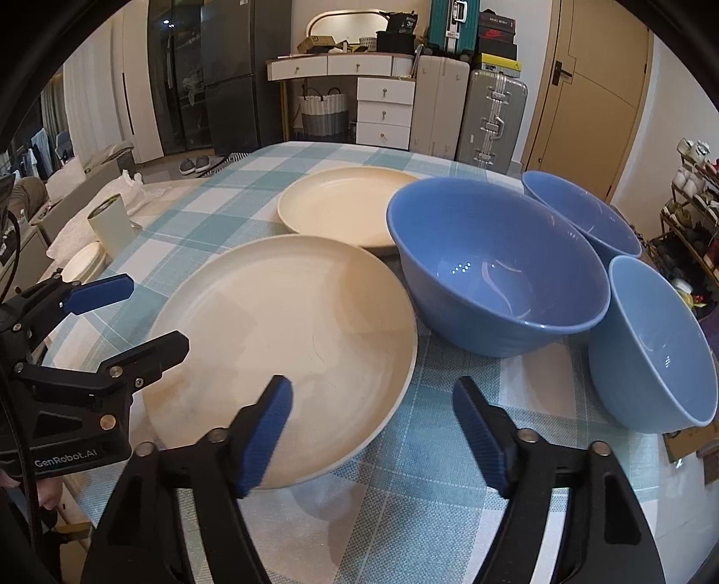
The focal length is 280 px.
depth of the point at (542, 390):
17.1 centimetres
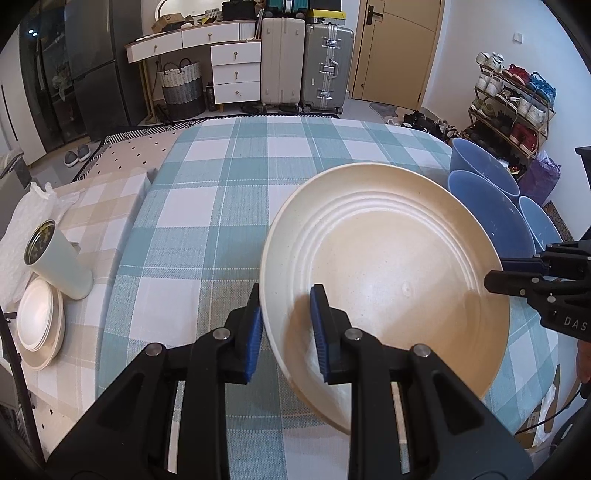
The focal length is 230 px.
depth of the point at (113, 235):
36.2 centimetres
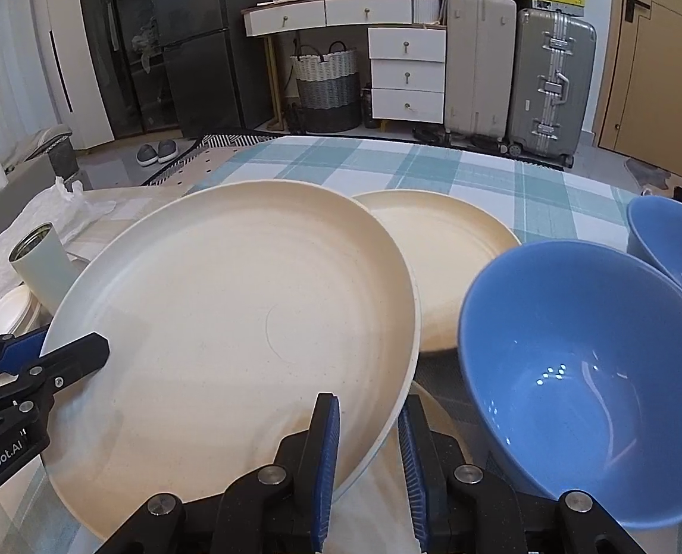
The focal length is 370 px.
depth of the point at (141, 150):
189.4 centimetres
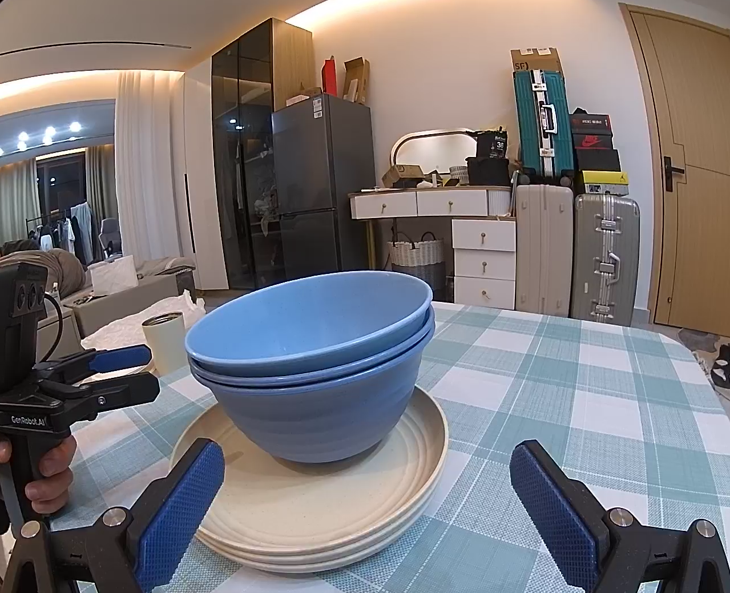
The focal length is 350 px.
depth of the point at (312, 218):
225.5 centimetres
